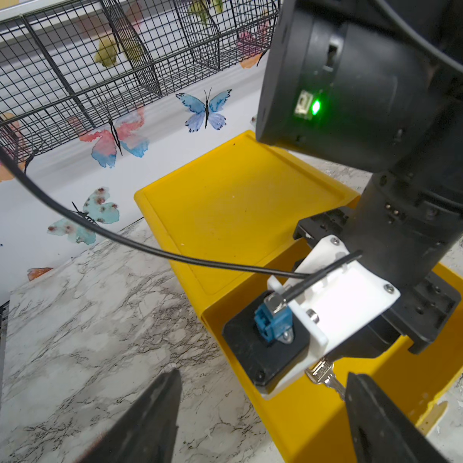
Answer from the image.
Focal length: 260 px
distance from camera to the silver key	174 millimetres
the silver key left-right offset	right by 42 millimetres
